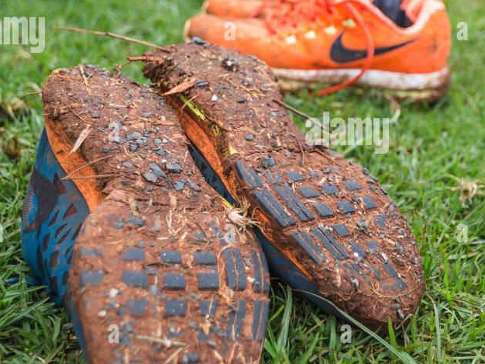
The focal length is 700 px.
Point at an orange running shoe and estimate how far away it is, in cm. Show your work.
Pixel: (340, 32)
Edge pixels: (187, 20), (451, 45)
Size in the image = √((451 − 187)² + (45 − 20)²) = 265 px
Physical size ≈ 27.8 cm
Distance from the camera = focal length × physical size ÷ size in the image = 700 × 27.8 ÷ 265 = 73.4 cm
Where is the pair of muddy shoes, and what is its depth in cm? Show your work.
Pixel: (197, 230)
Edge pixels: (43, 108), (384, 329)
Size in the image = √((384 − 43)² + (329 − 108)²) = 406 px
Physical size ≈ 26.3 cm
Distance from the camera = focal length × physical size ÷ size in the image = 700 × 26.3 ÷ 406 = 45.3 cm
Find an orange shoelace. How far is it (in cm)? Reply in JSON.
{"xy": [315, 9], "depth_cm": 74.2}
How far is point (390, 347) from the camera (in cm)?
46.6
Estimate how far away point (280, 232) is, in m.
0.453
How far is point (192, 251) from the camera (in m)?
0.425
